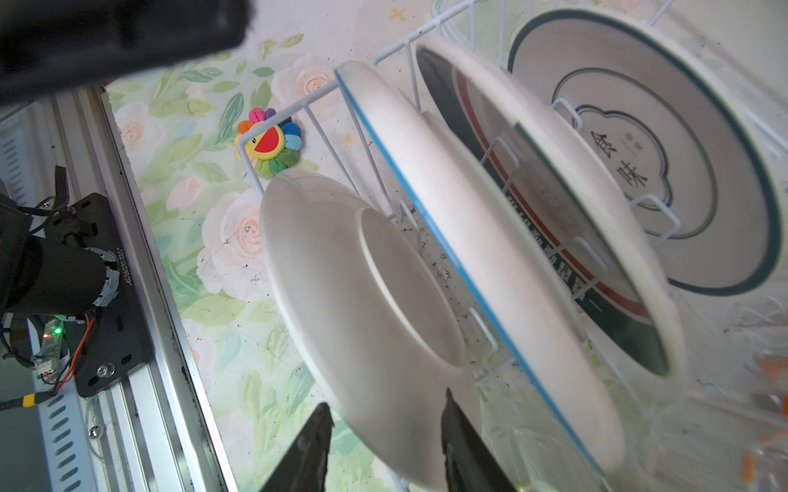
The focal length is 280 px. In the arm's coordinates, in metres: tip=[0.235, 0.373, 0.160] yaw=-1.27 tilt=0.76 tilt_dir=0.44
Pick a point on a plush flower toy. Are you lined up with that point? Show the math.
Plush flower toy: pixel (269, 142)
Spot straight below the gripper: (382, 418)
Offset right in the image ≈ -0.138 m
Offset up in the image ≈ 0.217 m
Image right, in the arm's axes = (cos(yaw), sin(yaw)) = (cos(-1.27), sin(-1.27)) = (0.296, -0.955)
Image up, in the arm's axes = (-sin(yaw), cos(yaw)) = (0.955, 0.296)
Move = offset right × image right + offset up × image up = -0.138 × (0.296, -0.955) + 0.217 × (0.955, 0.296) = (0.166, 0.196) m
Goal = tip + move = (0.235, 0.373) + (0.166, 0.196) = (0.401, 0.569) m
Distance to move = √(0.166² + 0.196²) = 0.257 m
Lined up (within 0.02 m)? 0.257 ≥ 0.02, so no
